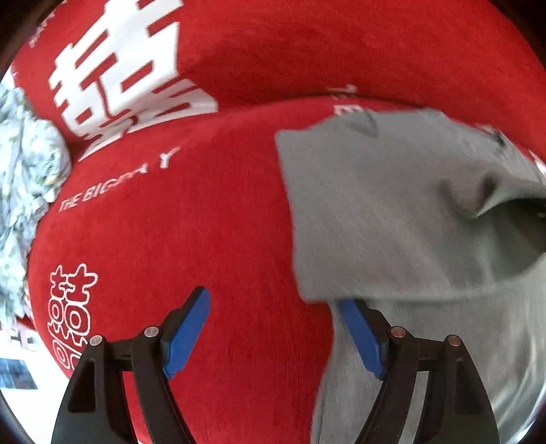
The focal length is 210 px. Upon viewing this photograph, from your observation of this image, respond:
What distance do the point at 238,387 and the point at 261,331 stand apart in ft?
0.169

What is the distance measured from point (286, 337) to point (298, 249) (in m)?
0.065

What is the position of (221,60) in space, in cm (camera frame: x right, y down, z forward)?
(-6.5, -21.0, 19.1)

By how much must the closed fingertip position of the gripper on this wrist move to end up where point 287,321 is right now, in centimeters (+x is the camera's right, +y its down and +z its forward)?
(1.0, 2.9, 0.9)

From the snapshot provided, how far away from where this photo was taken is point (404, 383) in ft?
0.146

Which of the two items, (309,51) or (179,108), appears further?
(179,108)

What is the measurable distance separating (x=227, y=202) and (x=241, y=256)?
0.053 m

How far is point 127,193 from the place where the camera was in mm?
209

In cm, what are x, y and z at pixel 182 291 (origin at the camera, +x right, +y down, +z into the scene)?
(-7.8, 5.1, 16.1)

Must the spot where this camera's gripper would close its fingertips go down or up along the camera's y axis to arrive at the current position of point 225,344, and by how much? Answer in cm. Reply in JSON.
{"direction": "down", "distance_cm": 5.1}

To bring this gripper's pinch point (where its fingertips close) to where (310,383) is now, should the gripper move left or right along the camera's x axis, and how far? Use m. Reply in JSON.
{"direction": "right", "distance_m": 0.025}

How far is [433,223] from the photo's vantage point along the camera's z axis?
5.35 inches

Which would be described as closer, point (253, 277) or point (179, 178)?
point (253, 277)

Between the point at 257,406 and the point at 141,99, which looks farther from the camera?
the point at 141,99

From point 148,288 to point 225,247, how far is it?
0.283ft

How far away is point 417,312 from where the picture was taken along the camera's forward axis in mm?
115

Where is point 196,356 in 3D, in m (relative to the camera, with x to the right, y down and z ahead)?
(-0.063, 0.101, 0.140)

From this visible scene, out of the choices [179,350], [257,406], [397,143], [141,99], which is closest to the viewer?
[179,350]

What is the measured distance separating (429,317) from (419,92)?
0.964 ft

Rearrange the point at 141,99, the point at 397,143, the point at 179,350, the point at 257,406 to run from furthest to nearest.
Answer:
the point at 141,99
the point at 397,143
the point at 257,406
the point at 179,350

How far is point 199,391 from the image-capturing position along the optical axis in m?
0.128

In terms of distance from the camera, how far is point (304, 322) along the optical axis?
136 millimetres

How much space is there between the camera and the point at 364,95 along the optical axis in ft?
0.765

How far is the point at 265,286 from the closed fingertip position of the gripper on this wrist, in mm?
23

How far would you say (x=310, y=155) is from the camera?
186 millimetres

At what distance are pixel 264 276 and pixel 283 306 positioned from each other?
27 millimetres

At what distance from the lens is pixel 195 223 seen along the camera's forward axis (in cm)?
18.3
